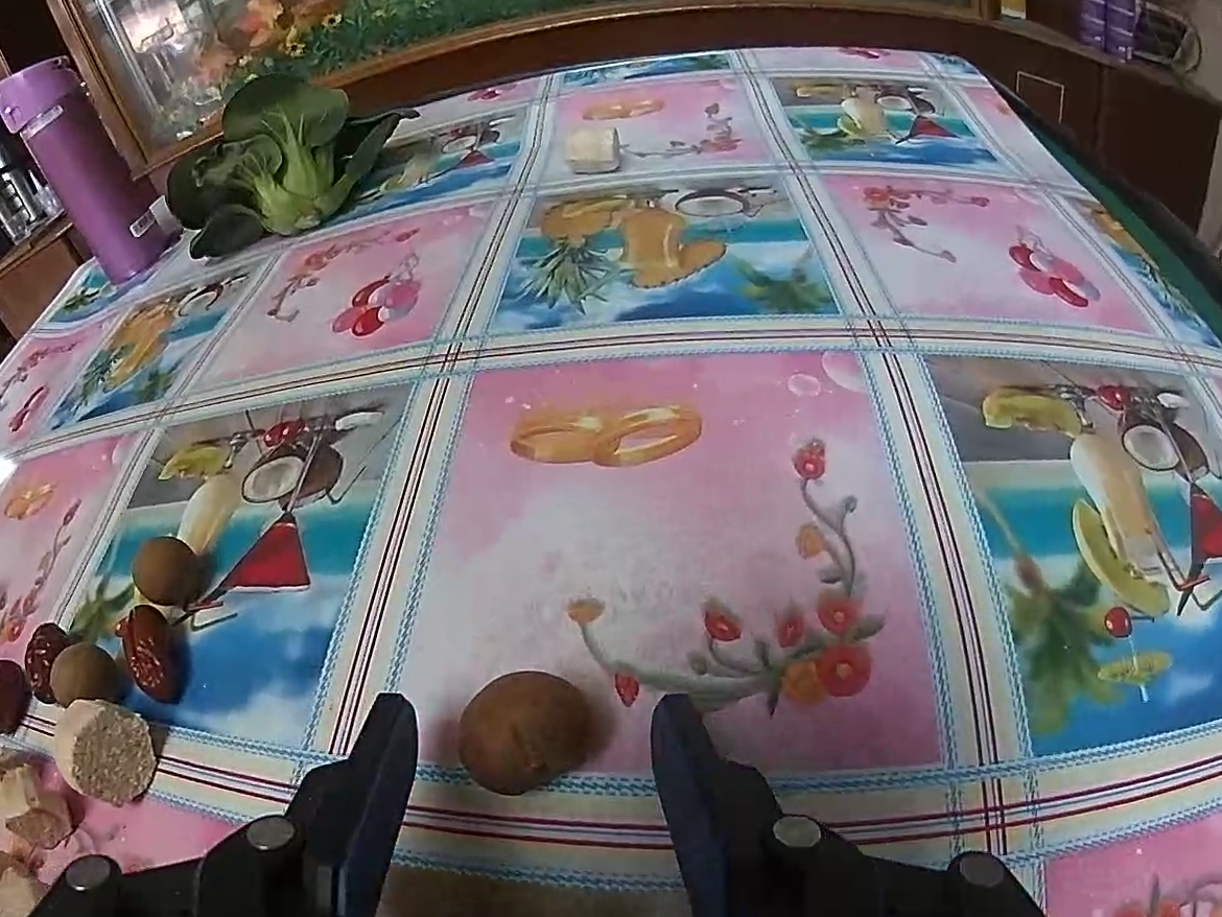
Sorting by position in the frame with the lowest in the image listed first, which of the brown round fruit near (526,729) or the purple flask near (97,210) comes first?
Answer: The brown round fruit
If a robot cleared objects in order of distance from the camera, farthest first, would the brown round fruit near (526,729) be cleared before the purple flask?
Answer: No
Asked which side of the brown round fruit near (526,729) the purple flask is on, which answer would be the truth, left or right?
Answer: Left
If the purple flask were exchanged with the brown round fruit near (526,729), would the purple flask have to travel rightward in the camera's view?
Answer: Yes
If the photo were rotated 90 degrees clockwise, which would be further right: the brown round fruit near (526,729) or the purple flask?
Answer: The purple flask
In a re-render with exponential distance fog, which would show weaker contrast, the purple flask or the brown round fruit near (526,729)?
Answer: The purple flask
